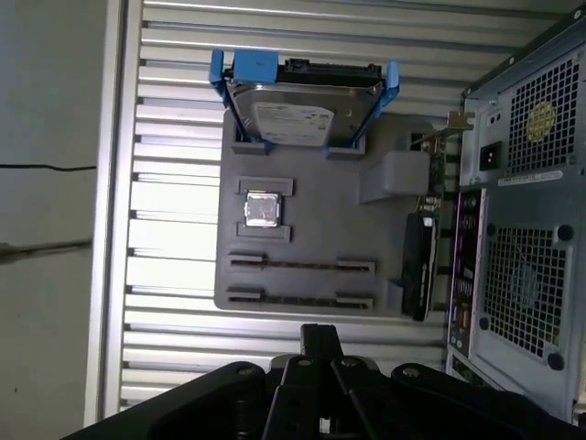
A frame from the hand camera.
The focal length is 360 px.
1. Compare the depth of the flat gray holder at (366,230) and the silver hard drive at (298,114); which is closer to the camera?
the silver hard drive
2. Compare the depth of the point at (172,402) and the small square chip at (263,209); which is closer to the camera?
the point at (172,402)
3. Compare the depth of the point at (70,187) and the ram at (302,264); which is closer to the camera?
the ram at (302,264)
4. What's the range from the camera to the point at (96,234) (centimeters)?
about 37.2 cm
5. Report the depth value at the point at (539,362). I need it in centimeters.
about 24.1 cm
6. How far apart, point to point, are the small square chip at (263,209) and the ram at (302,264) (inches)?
about 2.7 in
